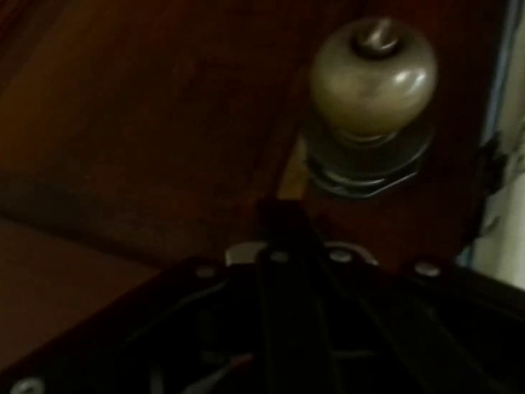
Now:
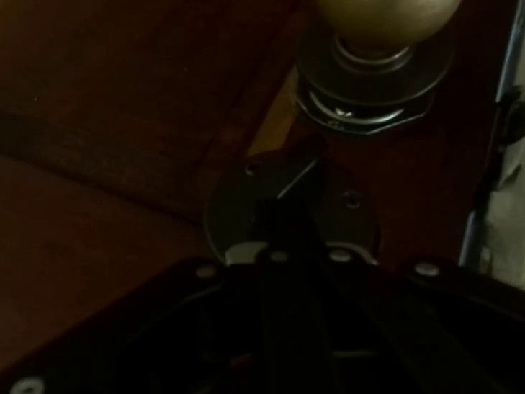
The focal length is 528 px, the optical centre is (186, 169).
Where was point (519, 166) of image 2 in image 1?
[496, 217]
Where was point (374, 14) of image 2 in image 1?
[358, 115]
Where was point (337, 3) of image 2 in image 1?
[328, 106]
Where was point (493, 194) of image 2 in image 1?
[477, 241]
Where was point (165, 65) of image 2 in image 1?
[191, 135]
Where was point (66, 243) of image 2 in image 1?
hidden
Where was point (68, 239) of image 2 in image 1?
hidden
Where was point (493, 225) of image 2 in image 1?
[480, 269]
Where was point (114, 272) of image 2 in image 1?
hidden
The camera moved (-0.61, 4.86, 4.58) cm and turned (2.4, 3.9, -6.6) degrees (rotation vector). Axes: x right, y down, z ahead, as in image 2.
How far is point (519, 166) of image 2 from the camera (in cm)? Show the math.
In image 1: (496, 217)
Lens distortion: small
Without the rotation = (496, 217) rotated by (-2.4, -3.9, 6.6) degrees = (443, 270)
Shift in y = 270 - 166 = 104 px
Pixels from centre = 270 - 169 = 101 px
Depth = (focal length * move down - pixels from centre * move ahead) / shift = (528 * 4.86 - 101 * 4.58) / 104 = (2566.08 - 462.58) / 104 = 2103.5 / 104 = 20.2 cm
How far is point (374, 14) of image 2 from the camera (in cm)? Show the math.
In image 1: (358, 115)
Lens distortion: small
Without the rotation = (358, 115) rotated by (-2.4, -3.9, 6.6) degrees = (322, 156)
Shift in y = 156 - 14 = 142 px
Pixels from centre = 156 - 169 = -13 px
Depth = (focal length * move down - pixels from centre * move ahead) / shift = (528 * 4.86 - (-13) * 4.58) / 142 = (2566.08 - (-59.54)) / 142 = 2625.62 / 142 = 18.5 cm
